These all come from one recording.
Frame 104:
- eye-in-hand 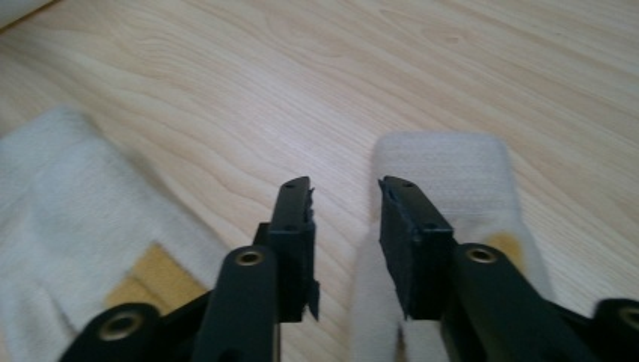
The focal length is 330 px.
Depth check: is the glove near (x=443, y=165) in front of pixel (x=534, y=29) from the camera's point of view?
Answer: Yes.
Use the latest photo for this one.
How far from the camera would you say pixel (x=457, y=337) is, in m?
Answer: 0.066 metres.
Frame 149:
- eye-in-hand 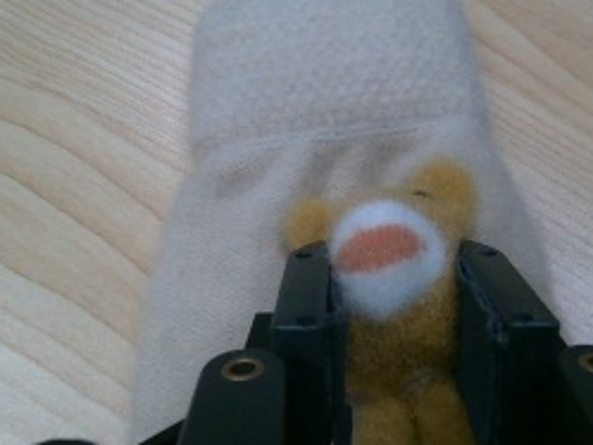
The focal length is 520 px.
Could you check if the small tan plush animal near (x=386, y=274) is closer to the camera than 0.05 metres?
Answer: No.
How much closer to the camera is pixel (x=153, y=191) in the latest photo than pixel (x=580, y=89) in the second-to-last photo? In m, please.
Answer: 0.078 metres.
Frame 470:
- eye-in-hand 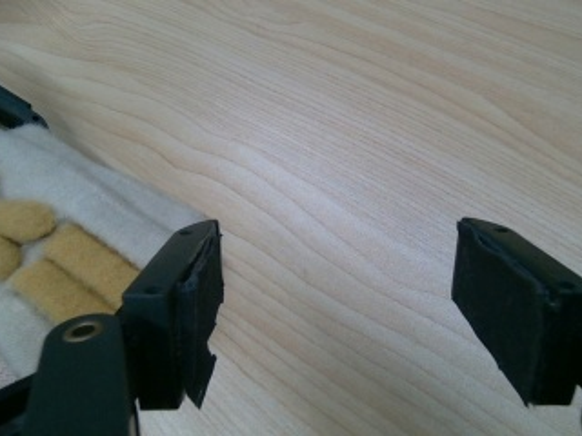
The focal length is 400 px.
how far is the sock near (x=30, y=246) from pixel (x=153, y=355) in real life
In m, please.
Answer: 0.143 metres.
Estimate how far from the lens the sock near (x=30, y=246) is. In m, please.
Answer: 0.178 metres.
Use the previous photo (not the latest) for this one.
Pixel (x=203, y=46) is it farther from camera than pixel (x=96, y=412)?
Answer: Yes.
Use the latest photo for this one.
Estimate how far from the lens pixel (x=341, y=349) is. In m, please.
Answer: 0.159 metres.
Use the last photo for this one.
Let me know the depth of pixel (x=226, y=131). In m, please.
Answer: 0.223 metres.
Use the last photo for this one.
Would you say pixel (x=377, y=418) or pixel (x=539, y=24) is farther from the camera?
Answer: Pixel (x=539, y=24).
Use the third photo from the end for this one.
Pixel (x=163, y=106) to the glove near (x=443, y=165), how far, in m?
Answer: 0.189 metres.
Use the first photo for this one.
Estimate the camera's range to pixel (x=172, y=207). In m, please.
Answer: 0.176 metres.
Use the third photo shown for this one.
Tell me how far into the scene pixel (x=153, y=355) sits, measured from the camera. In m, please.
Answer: 0.069 metres.
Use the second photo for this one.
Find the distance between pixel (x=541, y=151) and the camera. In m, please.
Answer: 0.138 metres.
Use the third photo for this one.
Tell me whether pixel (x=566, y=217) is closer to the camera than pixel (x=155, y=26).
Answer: Yes.
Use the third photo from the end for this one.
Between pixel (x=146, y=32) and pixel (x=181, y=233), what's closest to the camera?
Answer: Pixel (x=181, y=233).
